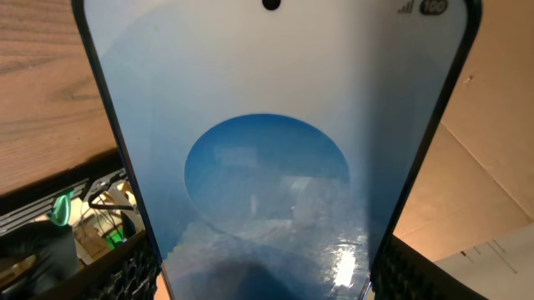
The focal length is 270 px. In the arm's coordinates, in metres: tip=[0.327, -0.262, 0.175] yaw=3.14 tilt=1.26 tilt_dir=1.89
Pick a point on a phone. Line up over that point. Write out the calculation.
Phone: pixel (275, 97)
Going straight down, the gripper lands at: (266, 246)
Offset right in the picture ≈ 0.034 m
Offset up in the picture ≈ 0.030 m
Picture right, in the arm's axes = (cos(yaw), sin(yaw)) = (cos(3.14), sin(3.14)) = (-1.000, 0.002)
Picture up, in the arm's axes = (-sin(yaw), cos(yaw)) = (-0.002, -1.000)
Move = offset right × picture right + offset up × picture up = 0.034 × (-1.000, 0.002) + 0.030 × (-0.002, -1.000) = (-0.034, -0.030) m
Goal = tip + move = (0.327, -0.262) + (-0.034, -0.030) = (0.293, -0.292) m
Distance to move = √((-0.034)² + (-0.030)²) = 0.045 m
Lined up before the move (within 0.02 m)? 0.045 ≥ 0.02, so no
